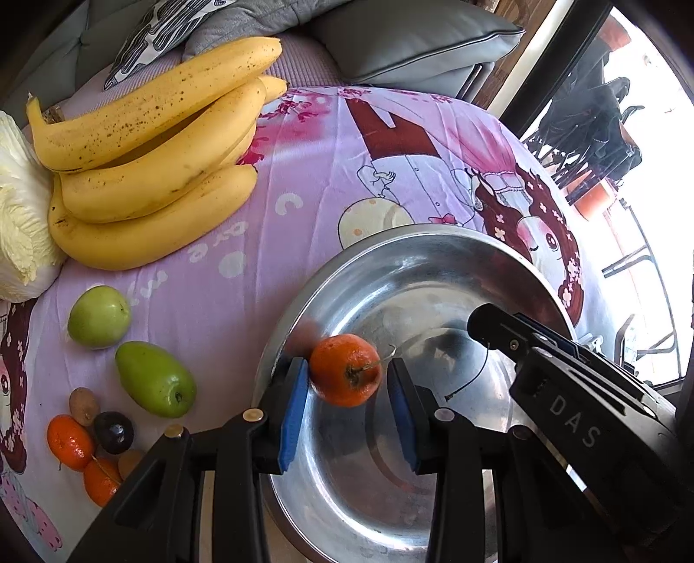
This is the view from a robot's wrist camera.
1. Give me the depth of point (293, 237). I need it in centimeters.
16.9 cm
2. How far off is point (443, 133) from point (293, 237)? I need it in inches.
8.8 in
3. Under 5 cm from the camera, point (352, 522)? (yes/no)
No
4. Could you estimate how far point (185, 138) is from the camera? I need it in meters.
0.116 m
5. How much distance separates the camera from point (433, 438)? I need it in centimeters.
7.3 cm
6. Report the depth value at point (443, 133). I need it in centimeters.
24.8 cm
